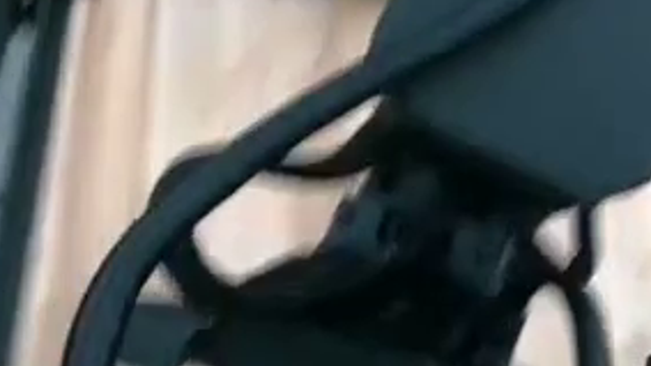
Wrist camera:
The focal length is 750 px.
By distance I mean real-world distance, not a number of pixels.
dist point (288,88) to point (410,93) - 408 mm
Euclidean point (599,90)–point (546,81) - 12 mm
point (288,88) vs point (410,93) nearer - point (410,93)
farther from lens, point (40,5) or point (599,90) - point (40,5)
